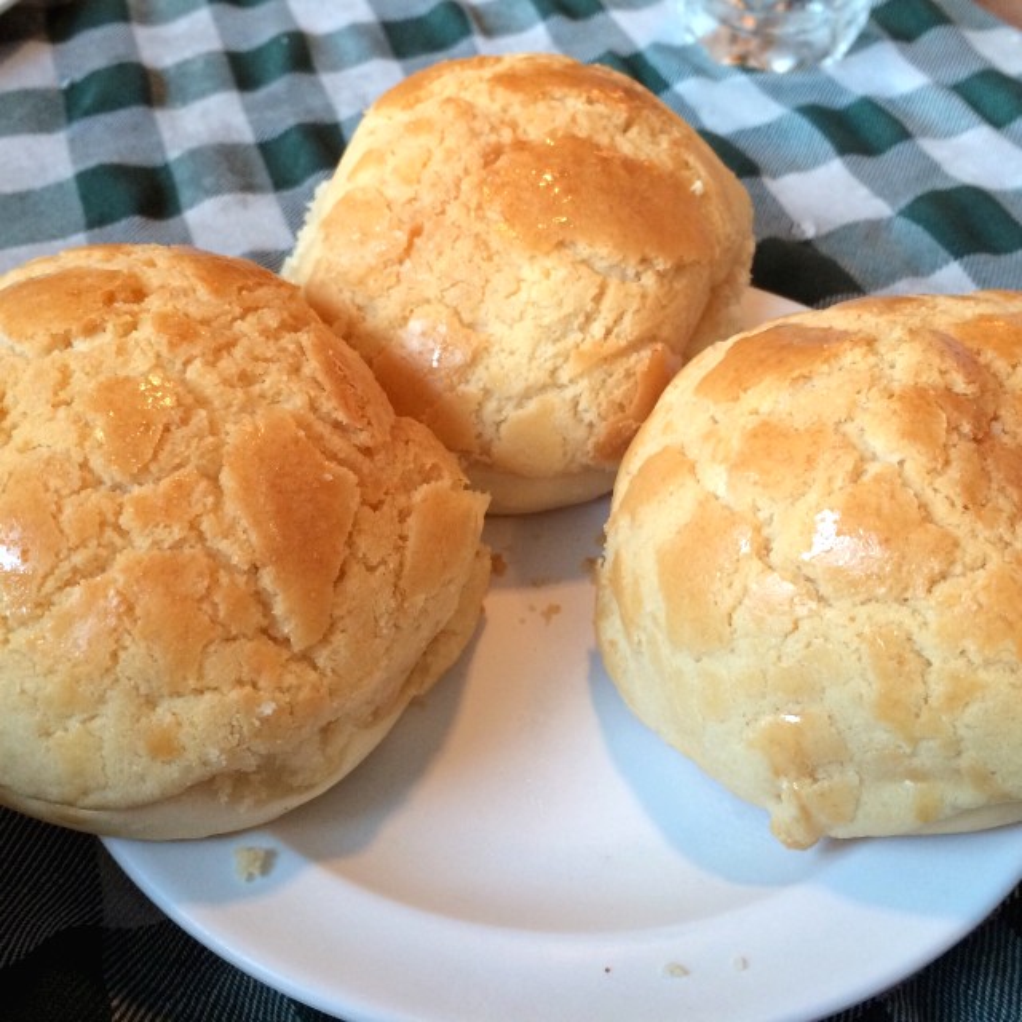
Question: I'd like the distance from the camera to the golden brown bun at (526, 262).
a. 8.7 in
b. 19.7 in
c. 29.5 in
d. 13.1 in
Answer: d

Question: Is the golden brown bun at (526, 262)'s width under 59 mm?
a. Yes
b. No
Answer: b

